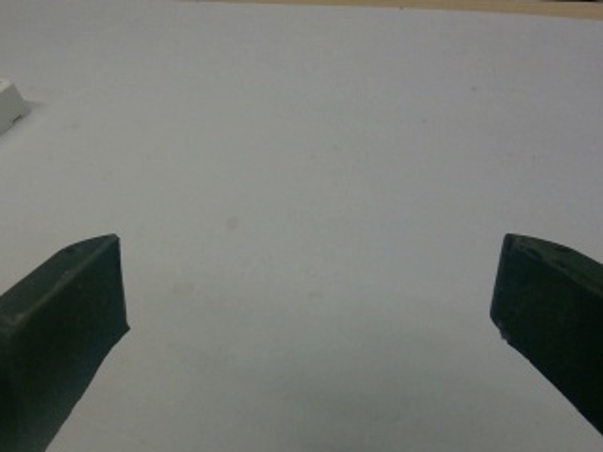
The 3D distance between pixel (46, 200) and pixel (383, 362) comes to 0.200 metres.
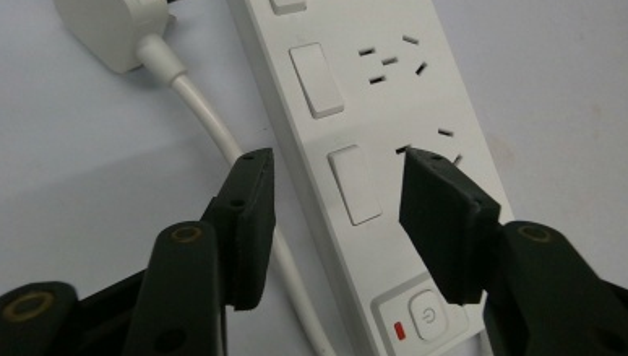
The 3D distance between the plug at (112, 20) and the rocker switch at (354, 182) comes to 0.102 metres.
